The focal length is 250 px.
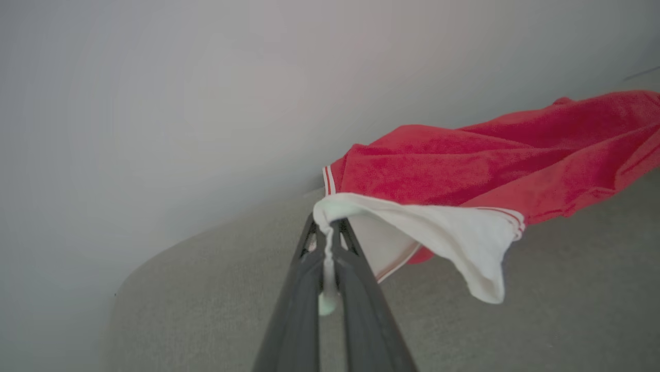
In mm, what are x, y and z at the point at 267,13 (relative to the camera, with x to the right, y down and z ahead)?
(-68, -184, 283)

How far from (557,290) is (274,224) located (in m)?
0.29

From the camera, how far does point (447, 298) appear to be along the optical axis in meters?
0.23

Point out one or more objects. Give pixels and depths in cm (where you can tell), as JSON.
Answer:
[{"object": "jersey", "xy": [464, 155]}, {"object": "pale wall", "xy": [155, 103], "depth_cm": 32.6}]

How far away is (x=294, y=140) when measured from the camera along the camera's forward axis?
40.9cm

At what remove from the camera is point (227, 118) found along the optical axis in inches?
14.20

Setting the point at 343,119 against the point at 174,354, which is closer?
the point at 174,354

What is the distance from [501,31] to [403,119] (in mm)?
165

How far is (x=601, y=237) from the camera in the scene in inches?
8.82

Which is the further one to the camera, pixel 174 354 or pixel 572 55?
pixel 572 55

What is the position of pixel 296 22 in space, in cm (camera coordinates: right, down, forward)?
(-3.7, -17.7, 29.1)

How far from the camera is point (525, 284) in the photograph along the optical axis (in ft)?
0.71

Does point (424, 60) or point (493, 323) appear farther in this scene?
point (424, 60)

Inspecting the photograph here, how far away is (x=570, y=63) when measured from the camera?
367 mm

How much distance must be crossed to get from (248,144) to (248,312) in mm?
240

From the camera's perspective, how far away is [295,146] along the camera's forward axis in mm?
420

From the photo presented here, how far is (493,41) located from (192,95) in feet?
1.31

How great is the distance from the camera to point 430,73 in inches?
13.82
